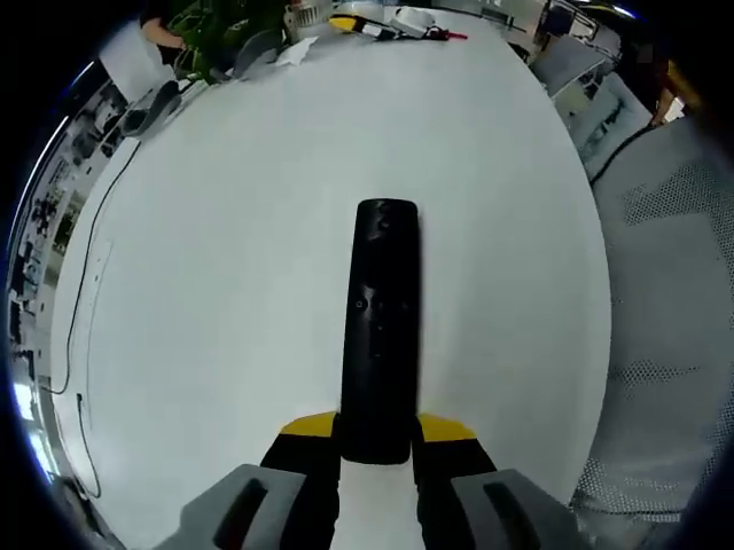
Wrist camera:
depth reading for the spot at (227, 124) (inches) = 8
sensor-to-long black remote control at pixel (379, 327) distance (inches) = 5
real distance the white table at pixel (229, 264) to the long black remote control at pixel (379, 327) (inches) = 5
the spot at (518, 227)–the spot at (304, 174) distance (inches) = 7
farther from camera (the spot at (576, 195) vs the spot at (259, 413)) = spot at (576, 195)
